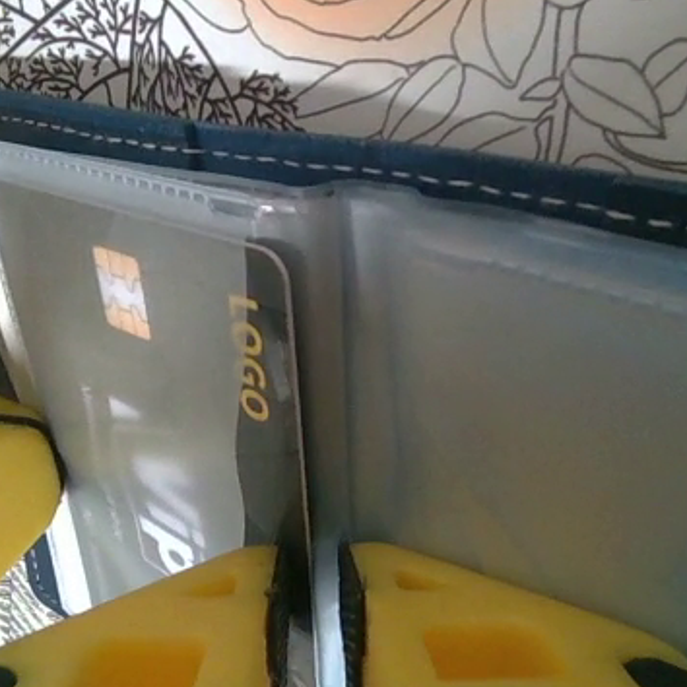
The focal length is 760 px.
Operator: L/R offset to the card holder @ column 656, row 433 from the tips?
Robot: For the card holder @ column 656, row 433: 28 mm right.
